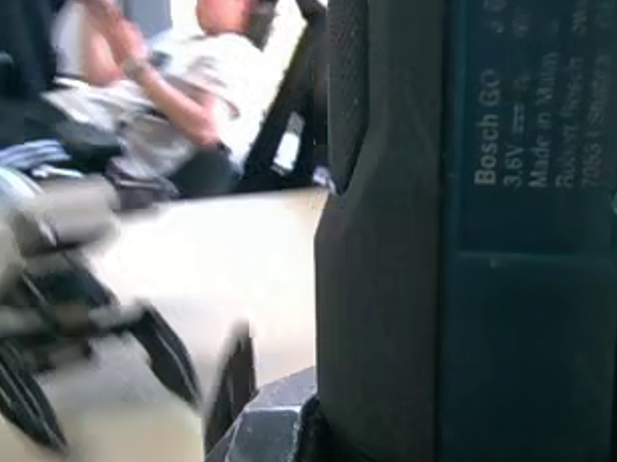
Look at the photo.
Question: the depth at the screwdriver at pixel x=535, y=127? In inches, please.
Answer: Approximately 2.3 inches.

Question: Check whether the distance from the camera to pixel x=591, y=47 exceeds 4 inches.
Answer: No.

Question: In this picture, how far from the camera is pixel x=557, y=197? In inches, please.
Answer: Approximately 2.3 inches.

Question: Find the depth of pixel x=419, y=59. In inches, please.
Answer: Approximately 2.4 inches.

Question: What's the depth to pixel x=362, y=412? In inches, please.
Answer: Approximately 2.7 inches.

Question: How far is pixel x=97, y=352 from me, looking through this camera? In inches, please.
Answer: Approximately 19.1 inches.

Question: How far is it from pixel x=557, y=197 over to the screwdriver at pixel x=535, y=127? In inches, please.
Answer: Approximately 0.2 inches.

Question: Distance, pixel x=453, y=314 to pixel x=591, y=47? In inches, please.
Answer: Approximately 0.9 inches.

